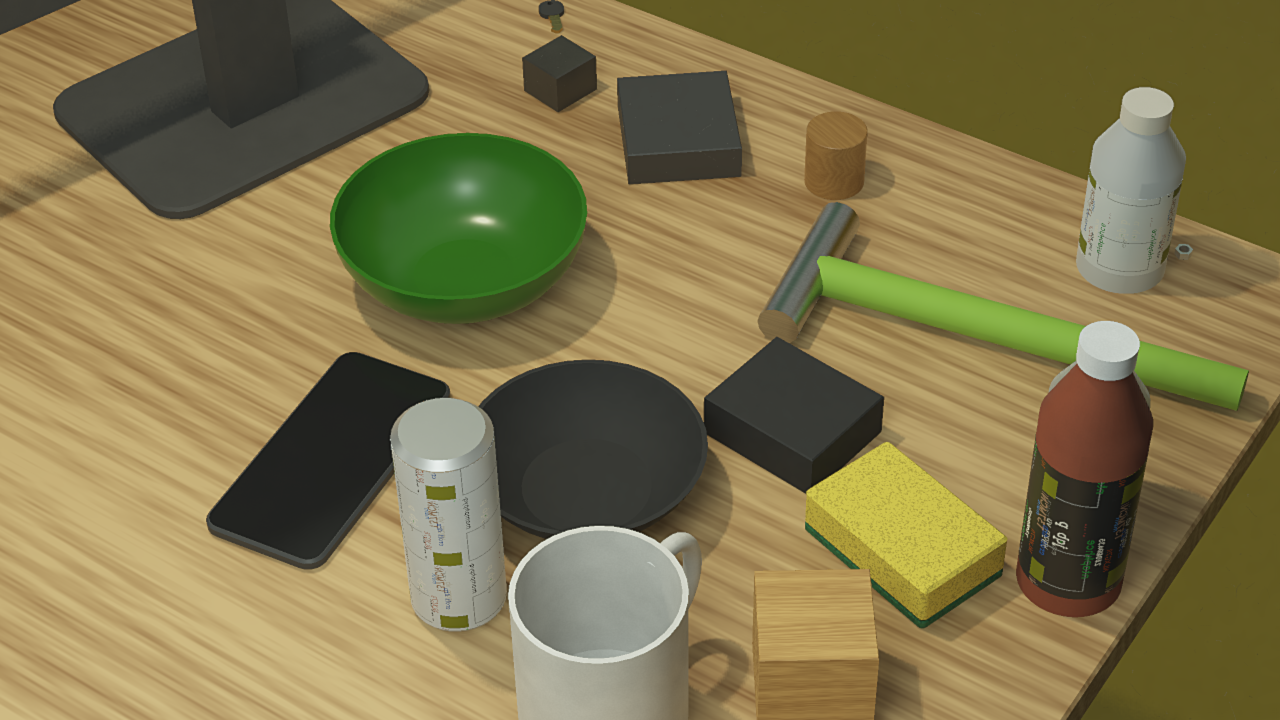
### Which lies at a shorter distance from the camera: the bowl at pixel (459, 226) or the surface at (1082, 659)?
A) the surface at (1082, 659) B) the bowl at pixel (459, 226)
A

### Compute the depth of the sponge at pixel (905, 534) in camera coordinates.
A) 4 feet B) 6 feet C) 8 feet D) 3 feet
A

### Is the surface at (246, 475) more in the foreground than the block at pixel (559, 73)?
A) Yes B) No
A

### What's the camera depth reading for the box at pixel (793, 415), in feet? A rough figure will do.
4 feet.

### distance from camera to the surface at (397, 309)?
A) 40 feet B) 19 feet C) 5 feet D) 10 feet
C

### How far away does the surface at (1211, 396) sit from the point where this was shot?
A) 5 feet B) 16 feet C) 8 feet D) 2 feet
A

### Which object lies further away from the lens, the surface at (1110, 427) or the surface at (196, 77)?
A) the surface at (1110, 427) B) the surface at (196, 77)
B

